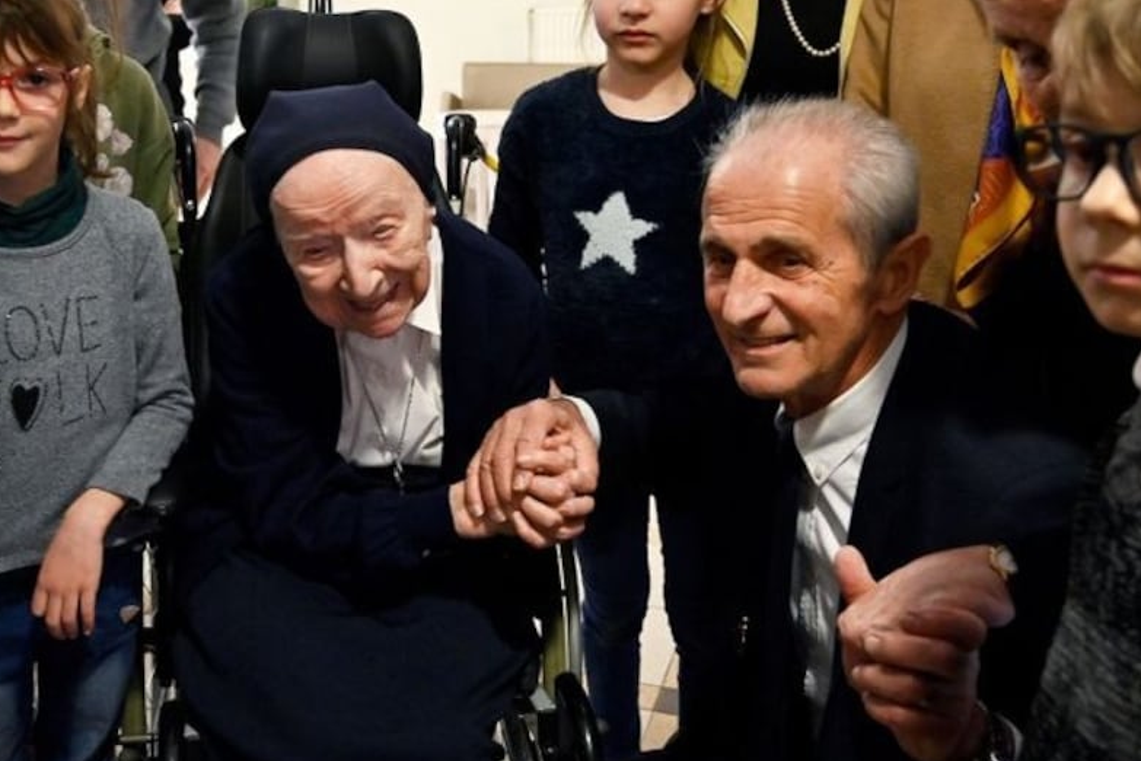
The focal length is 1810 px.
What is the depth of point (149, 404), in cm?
185.9
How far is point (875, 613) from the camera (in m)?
1.39
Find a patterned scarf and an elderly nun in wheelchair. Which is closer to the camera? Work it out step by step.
Patterned scarf: pixel (997, 197), depth ≈ 169.6 cm
Elderly nun in wheelchair: pixel (360, 477), depth ≈ 191.4 cm
Compare the depths: 169.6 < 191.4
Closer: patterned scarf
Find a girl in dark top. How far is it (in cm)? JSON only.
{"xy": [625, 222], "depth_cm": 210.4}
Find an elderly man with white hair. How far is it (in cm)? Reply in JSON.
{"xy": [813, 462], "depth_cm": 162.5}
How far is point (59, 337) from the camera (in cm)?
178.9
